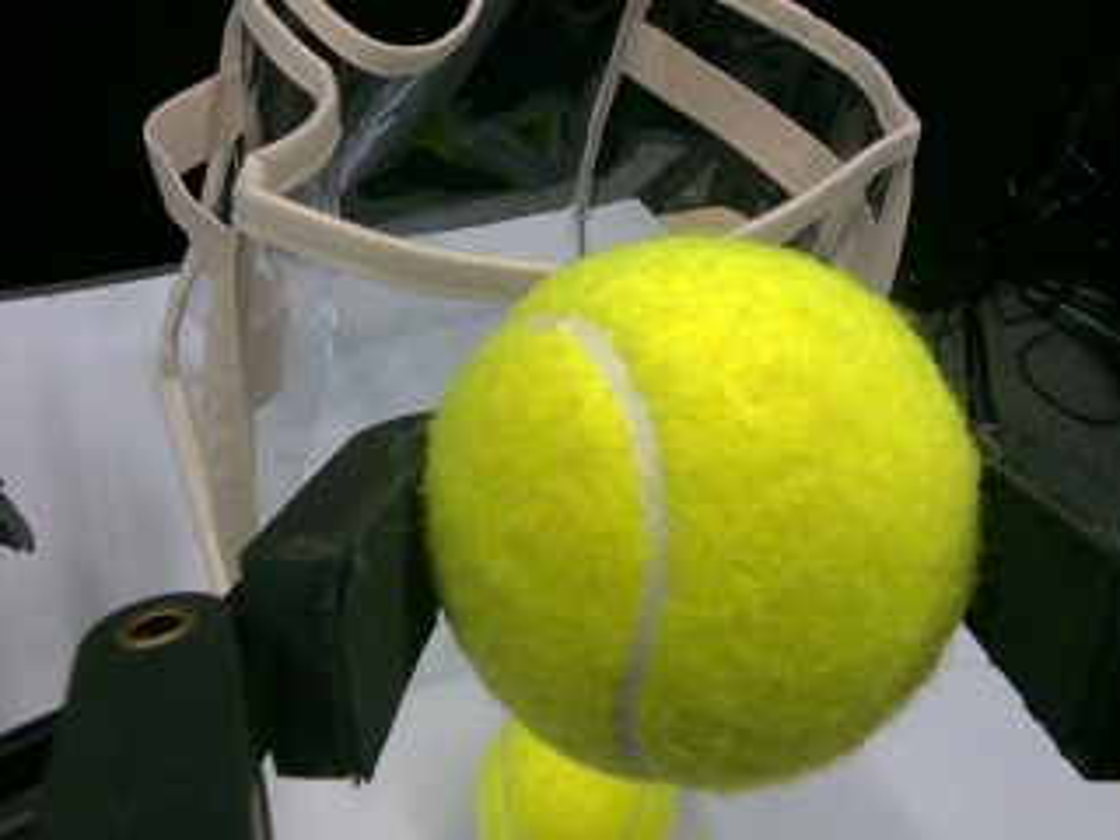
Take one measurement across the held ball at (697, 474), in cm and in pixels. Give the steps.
Actual span: about 4.9 cm
Edges: (656, 240), (753, 784)
Span in the image = sqrt((753 - 656)^2 + (784 - 240)^2) = 553 px
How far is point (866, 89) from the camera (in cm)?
29.5
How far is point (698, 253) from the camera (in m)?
0.069
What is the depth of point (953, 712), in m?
0.333
